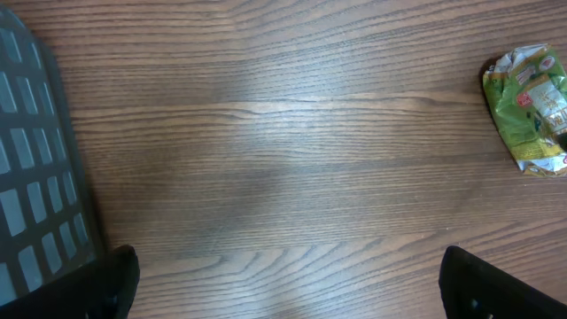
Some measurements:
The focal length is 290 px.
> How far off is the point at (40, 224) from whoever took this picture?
I'd estimate 0.19 meters.
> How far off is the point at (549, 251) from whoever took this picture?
I'd estimate 0.36 meters.
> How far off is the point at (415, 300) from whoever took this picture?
I'd estimate 0.35 meters.
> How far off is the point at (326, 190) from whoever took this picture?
I'd estimate 0.31 meters.
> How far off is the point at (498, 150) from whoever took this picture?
I'd estimate 0.34 meters.
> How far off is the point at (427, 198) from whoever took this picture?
I'd estimate 0.33 meters.
